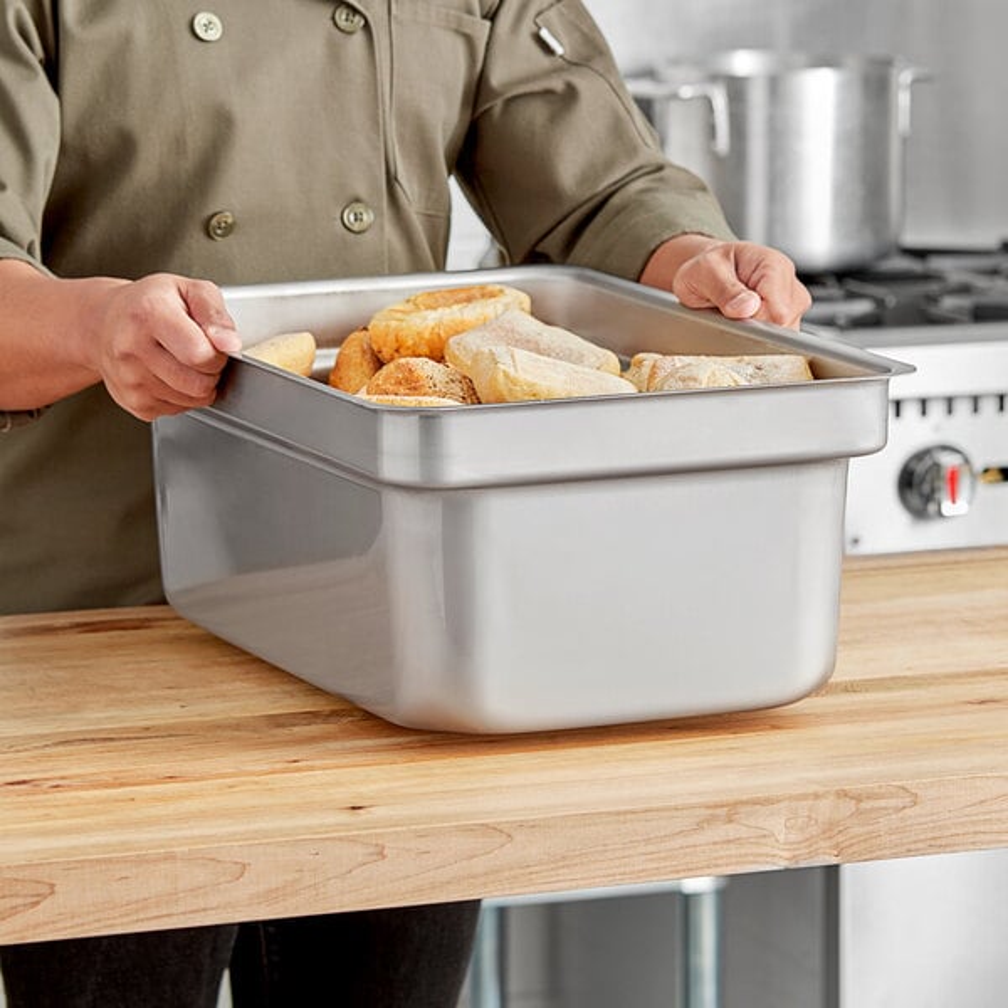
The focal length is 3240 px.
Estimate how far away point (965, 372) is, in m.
3.085
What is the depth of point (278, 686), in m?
2.213
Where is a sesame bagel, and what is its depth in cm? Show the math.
Location: (439, 318)
Opposite edges: (372, 340), (523, 291)
Apparent size = sqrt((523 - 372)**2 + (340 - 291)**2) = 159 px
Actual size ~ 11.0 cm
Distance from the camera = focal length * actual size / apparent size = 3240 * 11.0 / 159 = 224.2 cm
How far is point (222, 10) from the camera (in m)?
2.429
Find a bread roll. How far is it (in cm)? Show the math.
Location: (714, 370)
Opposite edges: (625, 375), (810, 370)
Apparent size = sqrt((810 - 625)**2 + (375 - 370)**2) = 185 px
Actual size ~ 12.1 cm
Distance from the camera = focal length * actual size / apparent size = 3240 * 12.1 / 185 = 211.9 cm
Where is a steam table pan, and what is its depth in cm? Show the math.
Location: (523, 521)
Opposite edges: (160, 514), (839, 521)
Apparent size = sqrt((839 - 160)**2 + (521 - 514)**2) = 679 px
Actual size ~ 42.9 cm
Distance from the camera = focal length * actual size / apparent size = 3240 * 42.9 / 679 = 204.7 cm
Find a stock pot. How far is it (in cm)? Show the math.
Location: (792, 147)
Opposite edges: (634, 79), (903, 200)
Apparent size = sqrt((903 - 634)**2 + (200 - 79)**2) = 295 px
Actual size ~ 32.0 cm
Distance from the camera = focal length * actual size / apparent size = 3240 * 32.0 / 295 = 351.5 cm
